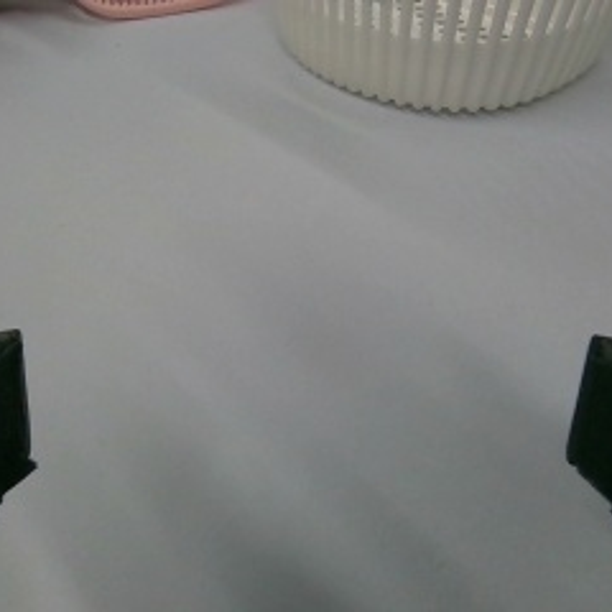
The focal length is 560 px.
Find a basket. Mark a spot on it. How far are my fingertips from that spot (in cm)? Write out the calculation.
Where the fingertips would meet: at (285, 338), depth ≈ 11.2 cm
Basket: at (447, 42), depth ≈ 20.0 cm
Ahead = object depth - fingertip depth = 20.0 - 11.2 = 8.8 cm
Right of the fingertips ≈ 6.6 cm
Down from the fingertips ≈ -10.2 cm
Distance = sqrt(ahead^2 + right^2 + down^2) = sqrt(8.8^2 + 6.6^2 + (-10.2)^2) = 15.0 cm
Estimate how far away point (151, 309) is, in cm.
18.3
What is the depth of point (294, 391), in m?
0.158
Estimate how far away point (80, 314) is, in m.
0.186
